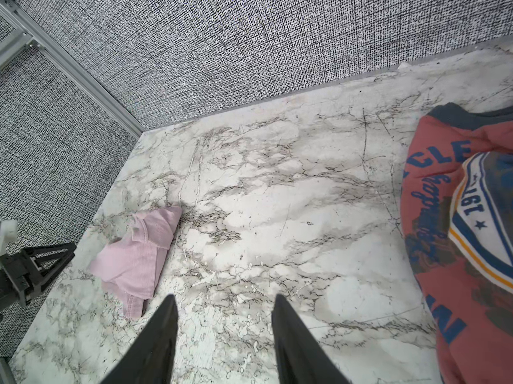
> How far is the salmon-red printed T-shirt seen at (476, 233) from where the fingertips are? Use centimeters.
about 22.2 centimeters
